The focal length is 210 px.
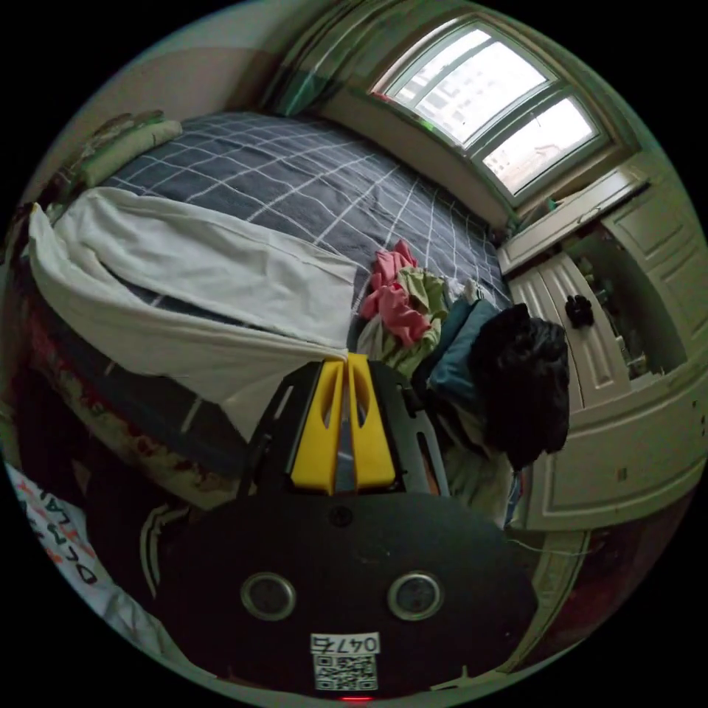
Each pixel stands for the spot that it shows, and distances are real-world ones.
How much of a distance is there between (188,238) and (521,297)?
61.89 inches

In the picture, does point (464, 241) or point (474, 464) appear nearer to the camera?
point (474, 464)

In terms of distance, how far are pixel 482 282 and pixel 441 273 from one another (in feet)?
1.337

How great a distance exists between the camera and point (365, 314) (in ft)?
1.580

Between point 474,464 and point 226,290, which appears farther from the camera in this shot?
point 474,464

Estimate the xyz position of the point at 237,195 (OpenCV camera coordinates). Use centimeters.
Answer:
(-33.3, -46.2, 41.7)

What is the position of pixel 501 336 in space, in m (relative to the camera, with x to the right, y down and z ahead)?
(0.269, -0.041, 0.321)

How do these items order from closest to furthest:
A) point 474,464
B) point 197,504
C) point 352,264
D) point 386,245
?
point 197,504 < point 474,464 < point 352,264 < point 386,245

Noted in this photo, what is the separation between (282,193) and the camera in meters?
0.501

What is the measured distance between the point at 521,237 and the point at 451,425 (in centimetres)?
165.3

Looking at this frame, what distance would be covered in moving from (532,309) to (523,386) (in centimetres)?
105.1

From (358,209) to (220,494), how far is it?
920 millimetres

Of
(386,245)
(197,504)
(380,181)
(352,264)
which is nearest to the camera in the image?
(197,504)

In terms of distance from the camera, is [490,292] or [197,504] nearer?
[197,504]

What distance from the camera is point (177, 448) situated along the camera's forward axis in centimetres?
23.1

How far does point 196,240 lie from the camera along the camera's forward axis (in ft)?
1.074

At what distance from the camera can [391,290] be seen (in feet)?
1.351

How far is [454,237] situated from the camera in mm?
1043

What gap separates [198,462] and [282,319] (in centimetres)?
30.0

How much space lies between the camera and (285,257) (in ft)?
1.407

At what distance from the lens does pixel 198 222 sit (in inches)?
12.92

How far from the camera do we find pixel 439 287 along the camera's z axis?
46.8 centimetres

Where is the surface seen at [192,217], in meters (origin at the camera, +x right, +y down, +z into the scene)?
(-0.376, -0.326, 0.320)
